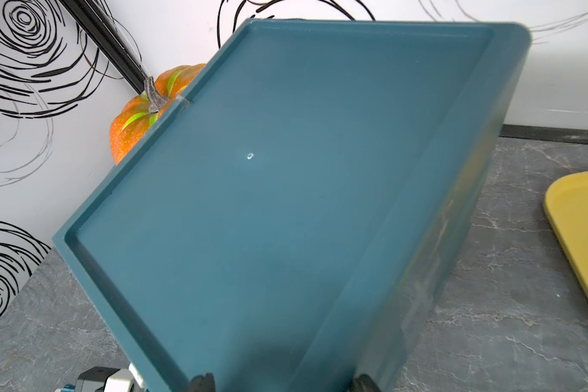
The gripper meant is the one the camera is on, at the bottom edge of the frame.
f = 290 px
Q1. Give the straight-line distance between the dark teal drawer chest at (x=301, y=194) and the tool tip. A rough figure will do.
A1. About 3 in.

